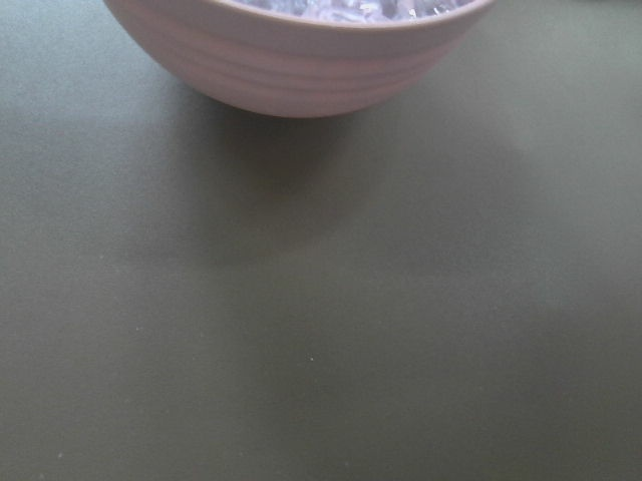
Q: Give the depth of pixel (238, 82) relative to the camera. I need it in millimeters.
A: 188 millimeters
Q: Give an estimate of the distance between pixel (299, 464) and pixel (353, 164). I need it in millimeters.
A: 155 millimeters
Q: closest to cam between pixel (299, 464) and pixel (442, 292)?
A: pixel (299, 464)
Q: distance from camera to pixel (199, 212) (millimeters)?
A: 233 millimeters
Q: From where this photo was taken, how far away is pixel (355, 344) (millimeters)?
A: 217 millimeters
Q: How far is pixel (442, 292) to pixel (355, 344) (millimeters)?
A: 56 millimeters
